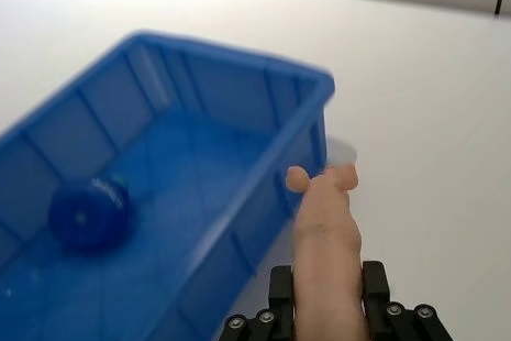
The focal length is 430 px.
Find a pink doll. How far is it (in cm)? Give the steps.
Location: (322, 224)
Opposite edges: (293, 268), (361, 265)
Span in the image = √((361 − 293)² + (268 − 265)²) = 68 px
True span ≈ 2.6 cm
Distance from the camera = focal length × true span ÷ span in the image = 430 × 2.6 ÷ 68 = 16.4 cm
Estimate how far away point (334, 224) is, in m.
0.170
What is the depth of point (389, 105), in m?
0.363
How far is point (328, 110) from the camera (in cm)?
36.7
